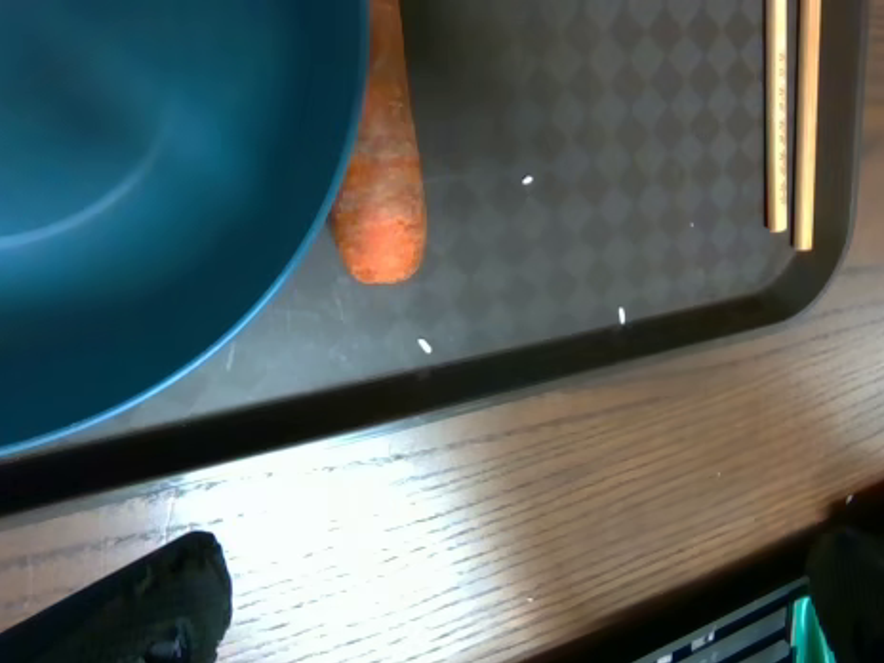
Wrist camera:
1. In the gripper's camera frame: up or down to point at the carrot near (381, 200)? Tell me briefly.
Shift up, then it points at the carrot near (381, 200).
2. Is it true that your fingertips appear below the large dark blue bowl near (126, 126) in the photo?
Yes.
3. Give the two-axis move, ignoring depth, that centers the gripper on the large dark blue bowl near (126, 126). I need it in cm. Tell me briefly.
Move the gripper 10.6 centimetres left and 5.2 centimetres up.
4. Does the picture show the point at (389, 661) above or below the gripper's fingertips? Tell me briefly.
The point at (389, 661) appears below the gripper's fingertips in the picture.
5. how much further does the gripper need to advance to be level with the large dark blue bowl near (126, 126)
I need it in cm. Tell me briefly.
Approximately 10.6 centimetres.
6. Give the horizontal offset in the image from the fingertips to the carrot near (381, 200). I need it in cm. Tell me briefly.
It's 3.7 centimetres left.
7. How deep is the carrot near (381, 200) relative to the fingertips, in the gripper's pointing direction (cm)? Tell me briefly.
10.4 centimetres or so.
